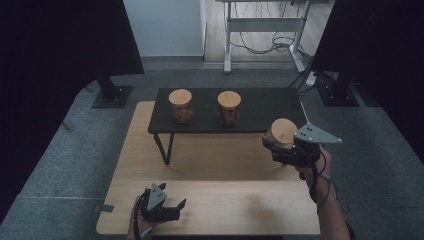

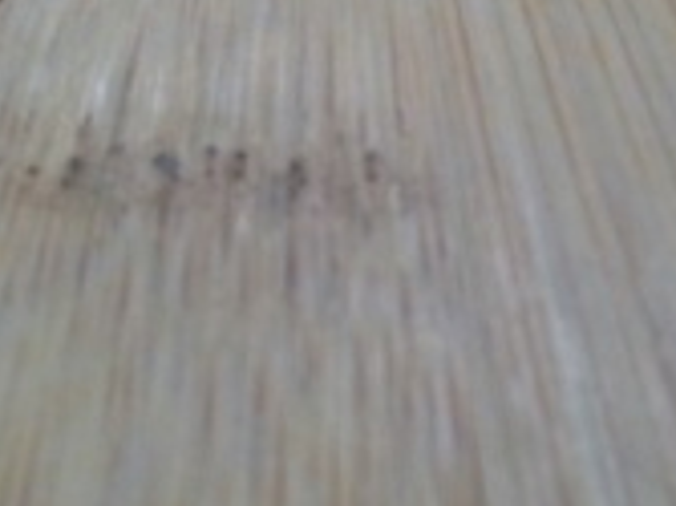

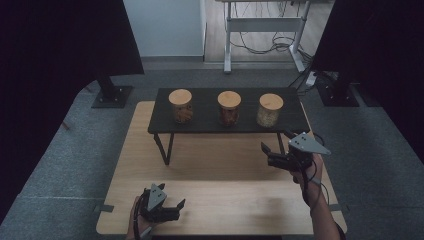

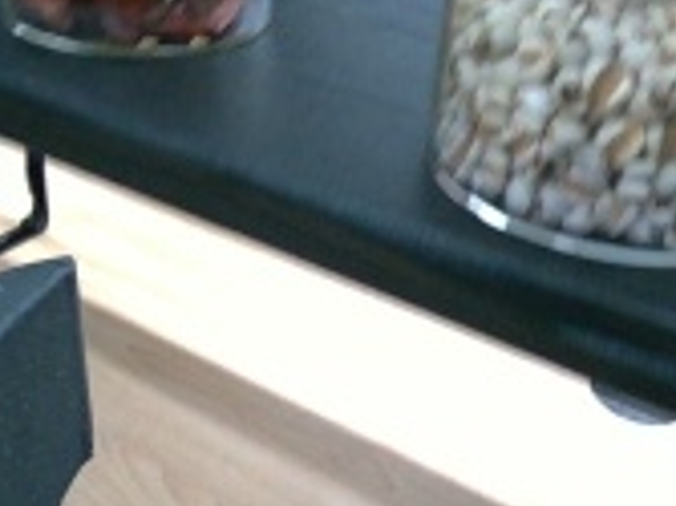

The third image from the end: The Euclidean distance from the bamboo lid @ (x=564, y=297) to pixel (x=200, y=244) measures 26 millimeters.
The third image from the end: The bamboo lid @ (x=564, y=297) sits 61 millimeters from the camera.
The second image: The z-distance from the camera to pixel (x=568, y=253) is 64 millimeters.
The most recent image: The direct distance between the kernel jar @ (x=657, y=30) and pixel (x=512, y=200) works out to 34 millimeters.
